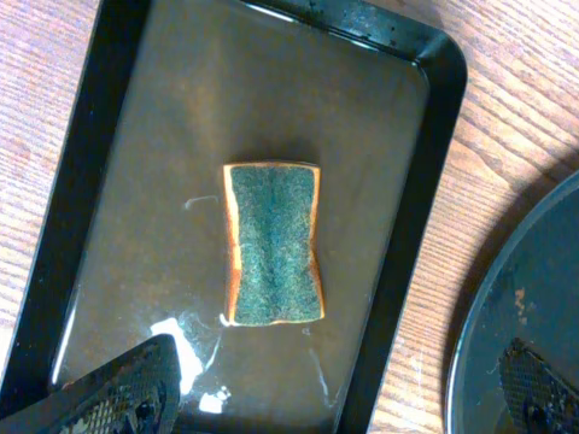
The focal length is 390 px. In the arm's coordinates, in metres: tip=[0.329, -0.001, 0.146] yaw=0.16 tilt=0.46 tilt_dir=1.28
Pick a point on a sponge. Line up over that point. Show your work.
Sponge: at (274, 245)
Going straight down, the gripper lands at: (289, 264)
Gap right in the picture ≈ -0.009 m
Gap up in the picture ≈ 0.011 m
Picture right, in the arm's axes = (cos(yaw), sin(yaw)) = (cos(0.16), sin(0.16)) = (0.987, 0.159)
Picture up, in the arm's axes = (-sin(yaw), cos(yaw)) = (-0.159, 0.987)
Move = gap right × picture right + gap up × picture up = -0.009 × (0.987, 0.159) + 0.011 × (-0.159, 0.987) = (-0.011, 0.009) m
Target = tip + move = (0.329, -0.001) + (-0.011, 0.009) = (0.318, 0.008) m
Length of the move = √((-0.011)² + 0.009²) = 0.014 m
Lined up before moving (within 0.02 m)? 0.014 < 0.02, so yes
